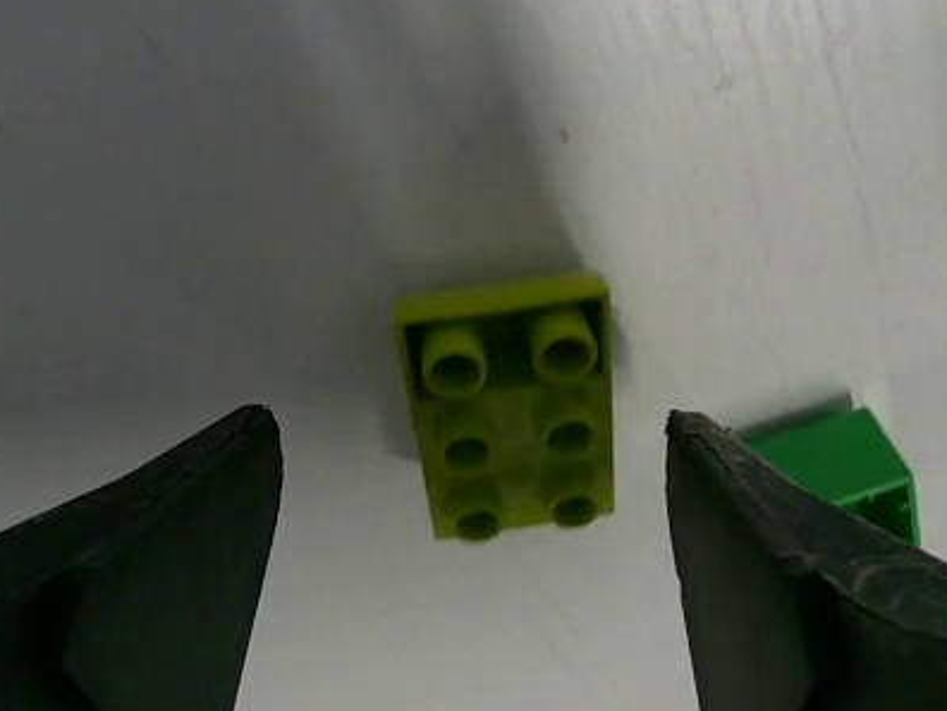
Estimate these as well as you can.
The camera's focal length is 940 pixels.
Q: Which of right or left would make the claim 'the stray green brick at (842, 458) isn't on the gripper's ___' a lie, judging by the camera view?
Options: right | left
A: right
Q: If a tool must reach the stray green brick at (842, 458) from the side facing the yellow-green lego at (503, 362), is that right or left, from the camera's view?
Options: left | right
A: left
